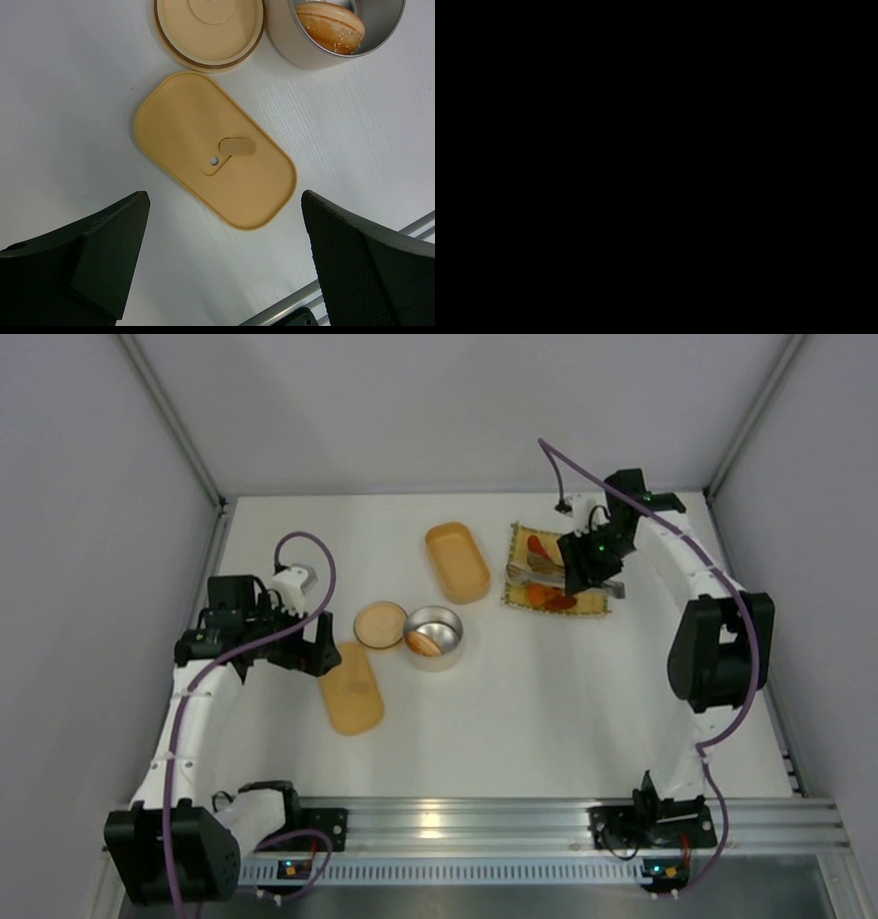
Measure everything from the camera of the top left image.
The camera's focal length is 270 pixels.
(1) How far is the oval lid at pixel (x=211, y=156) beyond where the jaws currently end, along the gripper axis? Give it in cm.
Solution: about 10.8 centimetres
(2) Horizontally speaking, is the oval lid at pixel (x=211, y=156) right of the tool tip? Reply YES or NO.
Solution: NO
